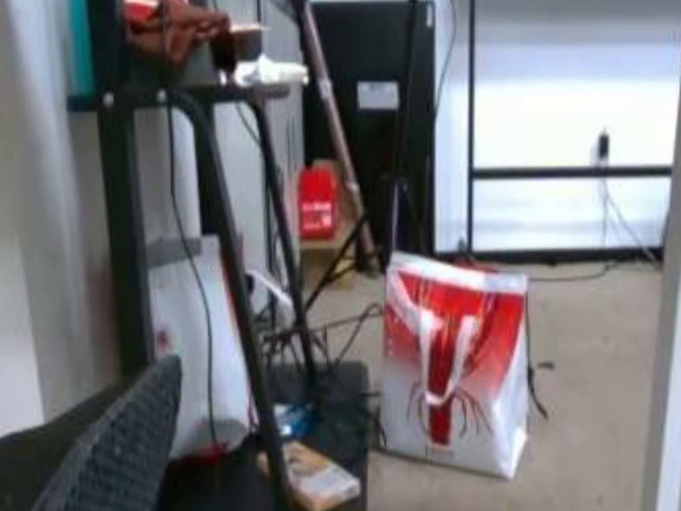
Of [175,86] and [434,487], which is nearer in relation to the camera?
[175,86]

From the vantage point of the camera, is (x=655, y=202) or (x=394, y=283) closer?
(x=394, y=283)

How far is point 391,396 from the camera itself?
1396 millimetres

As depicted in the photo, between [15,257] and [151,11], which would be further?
[151,11]

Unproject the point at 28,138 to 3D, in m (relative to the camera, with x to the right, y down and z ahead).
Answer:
(-0.407, -0.112, 0.925)

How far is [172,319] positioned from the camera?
1.13 m

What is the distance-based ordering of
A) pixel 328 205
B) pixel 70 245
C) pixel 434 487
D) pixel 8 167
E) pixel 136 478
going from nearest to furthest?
pixel 136 478 → pixel 8 167 → pixel 70 245 → pixel 434 487 → pixel 328 205

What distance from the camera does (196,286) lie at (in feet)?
3.76

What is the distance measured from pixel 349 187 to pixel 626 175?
117.0 cm

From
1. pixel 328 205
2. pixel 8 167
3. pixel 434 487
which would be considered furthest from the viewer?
pixel 328 205

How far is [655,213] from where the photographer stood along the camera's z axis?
291.0cm

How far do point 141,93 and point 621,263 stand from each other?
99.73 inches

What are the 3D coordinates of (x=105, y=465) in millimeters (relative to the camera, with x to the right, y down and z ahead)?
(-31, 21, 91)

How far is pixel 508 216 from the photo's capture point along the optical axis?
3.00 metres

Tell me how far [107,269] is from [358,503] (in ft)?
1.68

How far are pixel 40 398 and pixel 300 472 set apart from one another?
42.1 cm

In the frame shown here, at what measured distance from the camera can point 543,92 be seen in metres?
2.91

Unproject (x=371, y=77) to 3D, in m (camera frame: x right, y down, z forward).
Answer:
(0.135, -0.548, 2.848)

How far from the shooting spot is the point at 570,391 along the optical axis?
5.533 feet

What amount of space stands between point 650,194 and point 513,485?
2020 millimetres

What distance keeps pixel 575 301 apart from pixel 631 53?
0.96m

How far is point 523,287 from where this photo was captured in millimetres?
1275

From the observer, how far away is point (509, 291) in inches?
50.18
